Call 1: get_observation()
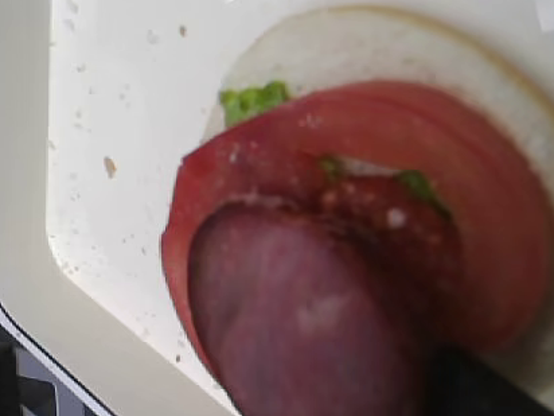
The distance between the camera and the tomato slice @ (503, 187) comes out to 11 cm.
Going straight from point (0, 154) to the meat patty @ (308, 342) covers 14 cm.
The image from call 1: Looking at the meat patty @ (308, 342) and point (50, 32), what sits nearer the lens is the meat patty @ (308, 342).
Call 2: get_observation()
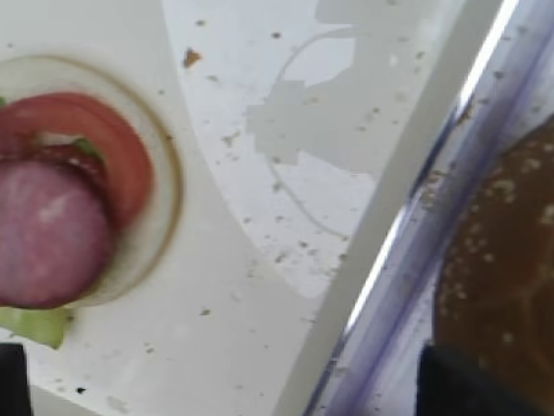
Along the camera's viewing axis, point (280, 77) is 23 cm out.
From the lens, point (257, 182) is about 24 cm away.
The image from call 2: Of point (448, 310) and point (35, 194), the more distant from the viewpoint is point (35, 194).
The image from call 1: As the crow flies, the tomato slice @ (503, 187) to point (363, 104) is 3 cm.
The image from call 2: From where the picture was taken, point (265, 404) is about 27 cm away.
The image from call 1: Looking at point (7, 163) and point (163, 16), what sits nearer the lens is point (163, 16).
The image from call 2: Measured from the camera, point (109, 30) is 23 cm away.
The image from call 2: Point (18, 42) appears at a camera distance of 24 cm.
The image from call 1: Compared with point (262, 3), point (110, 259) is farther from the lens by 7 cm.
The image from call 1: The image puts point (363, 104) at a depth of 12 cm.
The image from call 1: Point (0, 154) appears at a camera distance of 21 cm.
